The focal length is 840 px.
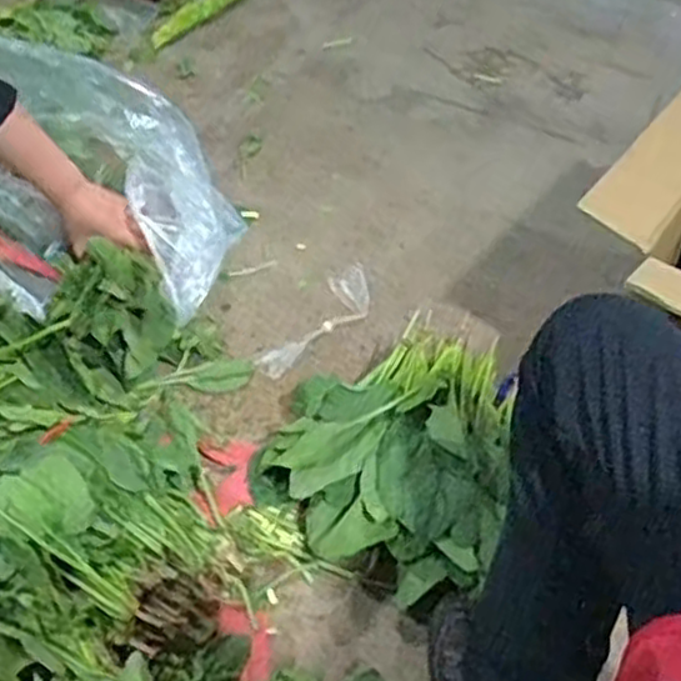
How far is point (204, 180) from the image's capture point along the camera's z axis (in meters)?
1.323

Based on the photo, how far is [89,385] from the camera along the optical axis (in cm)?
110.5

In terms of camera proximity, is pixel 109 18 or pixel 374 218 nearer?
pixel 374 218

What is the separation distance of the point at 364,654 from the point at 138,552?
0.270 meters

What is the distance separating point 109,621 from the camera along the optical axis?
842 mm

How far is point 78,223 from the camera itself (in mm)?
1263

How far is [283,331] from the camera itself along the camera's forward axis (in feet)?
4.271

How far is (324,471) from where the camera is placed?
0.990 m

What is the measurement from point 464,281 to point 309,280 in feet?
0.922

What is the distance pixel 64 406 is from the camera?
1.064 m

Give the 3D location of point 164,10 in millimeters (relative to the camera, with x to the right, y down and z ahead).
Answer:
(-460, -861, 2175)

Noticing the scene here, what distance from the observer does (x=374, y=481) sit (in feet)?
3.180

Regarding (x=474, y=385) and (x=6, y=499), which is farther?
(x=474, y=385)

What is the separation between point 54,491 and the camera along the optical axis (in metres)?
0.917

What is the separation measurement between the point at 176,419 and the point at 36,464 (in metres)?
0.209

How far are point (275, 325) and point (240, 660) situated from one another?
0.546 metres

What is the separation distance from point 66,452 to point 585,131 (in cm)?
141.1

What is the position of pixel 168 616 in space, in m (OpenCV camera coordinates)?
(-0.175, 0.280, 0.856)

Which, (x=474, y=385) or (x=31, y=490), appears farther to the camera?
(x=474, y=385)

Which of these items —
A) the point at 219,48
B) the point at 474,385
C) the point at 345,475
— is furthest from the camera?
the point at 219,48

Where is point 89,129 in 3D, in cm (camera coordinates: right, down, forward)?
(-41.0, -34.5, 136.2)

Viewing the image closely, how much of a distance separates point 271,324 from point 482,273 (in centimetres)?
39.2

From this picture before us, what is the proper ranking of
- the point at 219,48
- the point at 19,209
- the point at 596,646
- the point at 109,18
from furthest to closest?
the point at 219,48 → the point at 109,18 → the point at 19,209 → the point at 596,646
